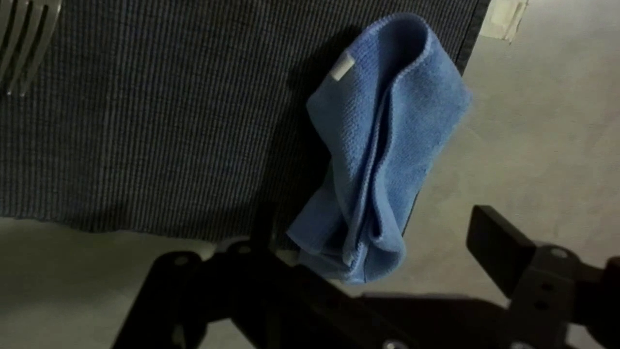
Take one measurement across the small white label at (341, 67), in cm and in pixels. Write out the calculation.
Actual size ≈ 1.5 cm
Opposite edges: (332, 77), (352, 56)
Apparent size = √((352 − 332)² + (77 − 56)²) = 29 px
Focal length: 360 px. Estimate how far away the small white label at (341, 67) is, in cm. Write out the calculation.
Distance = focal length × actual size / apparent size = 360 × 1.5 / 29 = 18.6 cm
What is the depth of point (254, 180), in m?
0.236
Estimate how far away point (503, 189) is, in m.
0.295
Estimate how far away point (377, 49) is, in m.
0.193
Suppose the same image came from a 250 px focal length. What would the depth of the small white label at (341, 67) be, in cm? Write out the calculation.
Distance = focal length × actual size / apparent size = 250 × 1.5 / 29 = 12.9 cm
